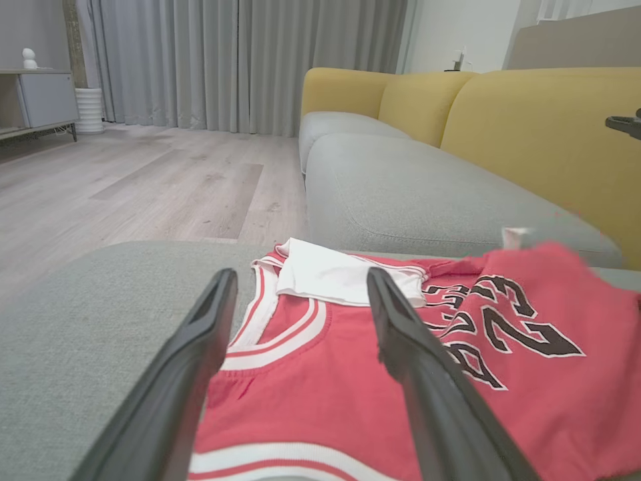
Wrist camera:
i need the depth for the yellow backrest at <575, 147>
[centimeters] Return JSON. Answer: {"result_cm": 83.6}
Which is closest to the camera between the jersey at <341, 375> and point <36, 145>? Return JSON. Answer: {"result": "jersey at <341, 375>"}
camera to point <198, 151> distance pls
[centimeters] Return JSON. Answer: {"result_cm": 246.9}
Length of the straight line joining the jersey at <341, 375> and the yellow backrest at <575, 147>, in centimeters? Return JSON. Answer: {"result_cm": 93.5}
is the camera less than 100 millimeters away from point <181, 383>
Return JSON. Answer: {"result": true}
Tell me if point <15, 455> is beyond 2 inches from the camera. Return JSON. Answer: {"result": true}
